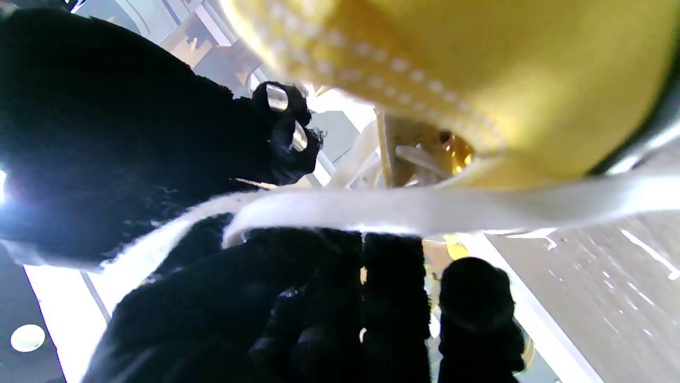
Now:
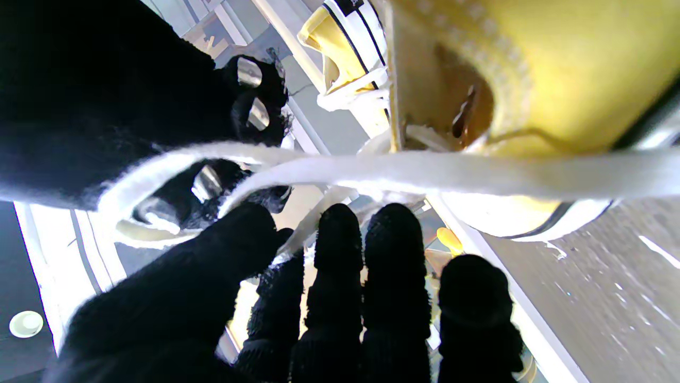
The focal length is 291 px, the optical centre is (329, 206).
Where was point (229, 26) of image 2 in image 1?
[210, 25]
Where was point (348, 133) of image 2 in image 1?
[339, 129]
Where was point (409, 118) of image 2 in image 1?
[397, 139]
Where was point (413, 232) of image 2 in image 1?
[408, 245]
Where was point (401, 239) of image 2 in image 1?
[398, 254]
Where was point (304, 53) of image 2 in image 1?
hidden
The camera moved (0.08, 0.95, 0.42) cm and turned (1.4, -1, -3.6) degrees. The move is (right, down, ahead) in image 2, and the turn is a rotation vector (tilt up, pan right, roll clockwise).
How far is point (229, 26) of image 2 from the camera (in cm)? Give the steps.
In image 1: (210, 25)
Lens distortion: small
Corrected for the turn = (210, 25) rotated by (-1.4, 1, 3.6) degrees = (229, 29)
Shift in y = 29 - 26 = 3 px, too small to triangulate
Estimated depth ≈ 74.0 cm
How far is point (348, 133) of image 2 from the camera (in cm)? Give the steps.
In image 1: (339, 129)
Lens distortion: small
Corrected for the turn = (339, 129) rotated by (-1.4, 1, 3.6) degrees = (349, 137)
Shift in y = 137 - 133 = 4 px, too small to triangulate
Estimated depth ≈ 58.6 cm
